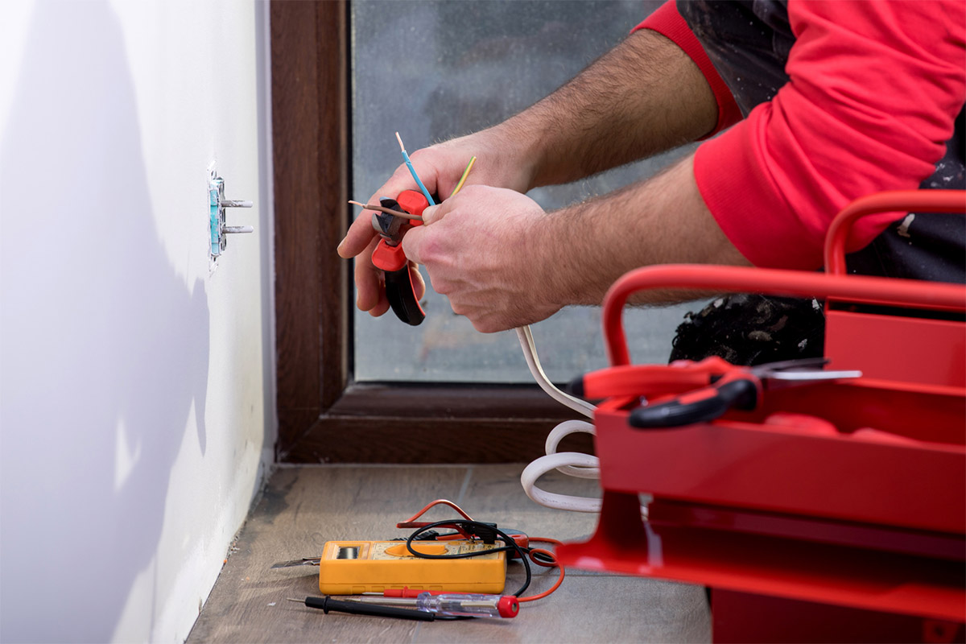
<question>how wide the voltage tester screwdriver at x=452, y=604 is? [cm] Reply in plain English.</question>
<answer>Somewhere near 1.6 cm.</answer>
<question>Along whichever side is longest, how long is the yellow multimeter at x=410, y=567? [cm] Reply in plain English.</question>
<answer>14.4 cm or so.</answer>
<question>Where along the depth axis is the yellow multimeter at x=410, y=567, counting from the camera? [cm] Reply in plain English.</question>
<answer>The depth is 103.3 cm.</answer>
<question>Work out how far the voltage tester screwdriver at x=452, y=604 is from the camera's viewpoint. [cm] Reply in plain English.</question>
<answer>It's about 100.9 cm away.</answer>
